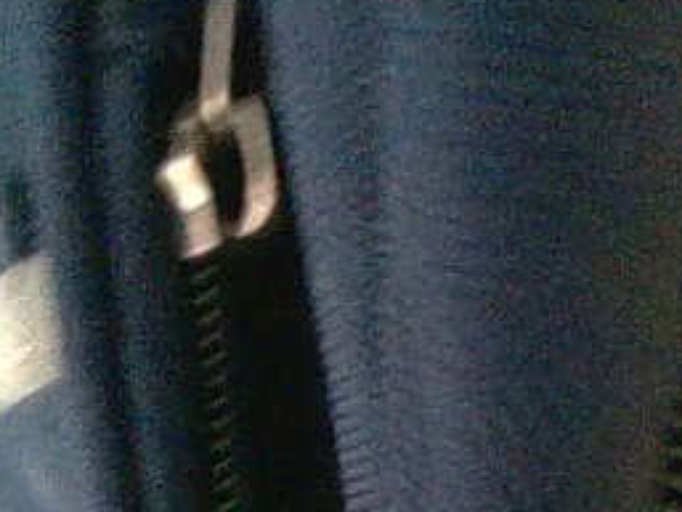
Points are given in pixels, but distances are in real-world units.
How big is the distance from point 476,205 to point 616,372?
0.044 feet

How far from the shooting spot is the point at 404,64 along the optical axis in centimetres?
6.5

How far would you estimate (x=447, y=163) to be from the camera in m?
0.064

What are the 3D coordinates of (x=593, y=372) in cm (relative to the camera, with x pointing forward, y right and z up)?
(6.2, 1.5, -0.7)

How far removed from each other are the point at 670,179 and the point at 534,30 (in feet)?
0.042

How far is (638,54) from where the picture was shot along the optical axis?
0.209 feet

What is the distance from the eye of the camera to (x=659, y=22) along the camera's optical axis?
2.54 inches

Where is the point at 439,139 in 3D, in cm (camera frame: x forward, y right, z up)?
(6.4, 0.6, 0.7)

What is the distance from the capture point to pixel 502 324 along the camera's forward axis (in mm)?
62

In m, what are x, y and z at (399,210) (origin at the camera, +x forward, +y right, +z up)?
(0.066, 0.004, 0.003)

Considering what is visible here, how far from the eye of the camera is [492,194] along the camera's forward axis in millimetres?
63

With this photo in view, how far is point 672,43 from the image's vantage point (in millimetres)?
65

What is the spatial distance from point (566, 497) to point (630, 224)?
0.017 metres

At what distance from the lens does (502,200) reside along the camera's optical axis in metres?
0.063

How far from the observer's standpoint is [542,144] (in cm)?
6.2
